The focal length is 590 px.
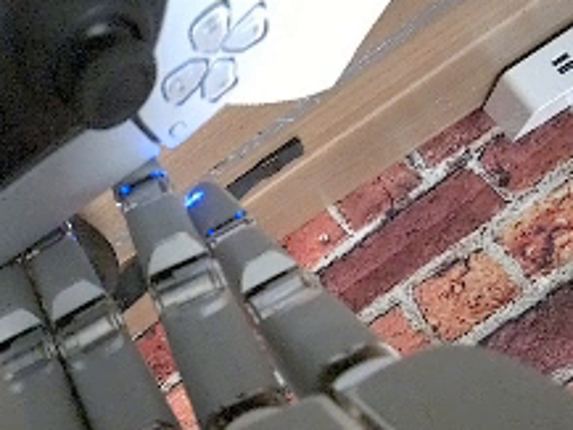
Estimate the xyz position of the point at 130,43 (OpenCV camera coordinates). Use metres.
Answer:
(-0.025, -0.026, 0.097)

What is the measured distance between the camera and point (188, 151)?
39.0cm

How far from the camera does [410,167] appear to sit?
73.7 centimetres

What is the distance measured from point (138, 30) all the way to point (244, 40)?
1.14 inches

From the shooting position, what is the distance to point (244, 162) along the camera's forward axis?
1.512 ft

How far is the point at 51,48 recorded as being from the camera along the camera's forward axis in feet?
0.316

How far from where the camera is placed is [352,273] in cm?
71.1

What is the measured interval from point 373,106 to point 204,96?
1.372ft

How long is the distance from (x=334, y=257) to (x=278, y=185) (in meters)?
0.185

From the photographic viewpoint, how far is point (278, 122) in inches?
17.44

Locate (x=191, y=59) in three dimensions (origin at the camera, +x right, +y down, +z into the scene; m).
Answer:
(-0.019, -0.028, 0.120)

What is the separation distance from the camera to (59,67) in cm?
9.7

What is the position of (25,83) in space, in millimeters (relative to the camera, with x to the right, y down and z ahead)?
(-46, -23, 102)

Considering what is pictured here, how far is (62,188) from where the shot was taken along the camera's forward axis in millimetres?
120

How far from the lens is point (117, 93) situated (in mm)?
97
